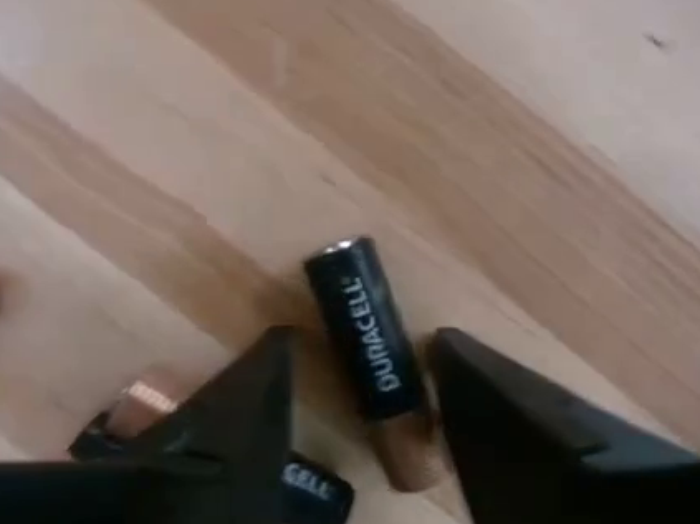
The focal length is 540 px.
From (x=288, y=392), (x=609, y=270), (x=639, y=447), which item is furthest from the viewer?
(x=609, y=270)

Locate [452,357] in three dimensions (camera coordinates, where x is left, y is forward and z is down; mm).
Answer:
(-18, 94, 17)

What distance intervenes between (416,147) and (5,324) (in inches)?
3.44

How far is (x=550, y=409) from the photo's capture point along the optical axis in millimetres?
73

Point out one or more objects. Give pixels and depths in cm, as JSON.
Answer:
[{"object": "black-and-copper battery", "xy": [371, 362], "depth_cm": 10.3}]

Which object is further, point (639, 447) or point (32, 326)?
point (32, 326)

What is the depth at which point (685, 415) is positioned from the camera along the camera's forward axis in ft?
0.383

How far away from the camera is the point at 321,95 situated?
102mm

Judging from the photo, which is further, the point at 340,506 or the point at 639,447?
the point at 340,506

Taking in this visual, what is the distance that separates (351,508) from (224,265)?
5.6 cm

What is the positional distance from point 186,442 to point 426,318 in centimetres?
6.0

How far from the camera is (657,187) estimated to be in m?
0.110

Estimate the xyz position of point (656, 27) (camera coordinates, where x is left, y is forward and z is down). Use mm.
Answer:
(-59, 106, -45)

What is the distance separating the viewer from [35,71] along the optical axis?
9.6cm

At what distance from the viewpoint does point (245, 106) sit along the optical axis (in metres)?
0.101

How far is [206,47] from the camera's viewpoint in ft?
0.325

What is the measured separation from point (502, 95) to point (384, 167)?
1.05 inches

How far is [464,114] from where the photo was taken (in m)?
0.105
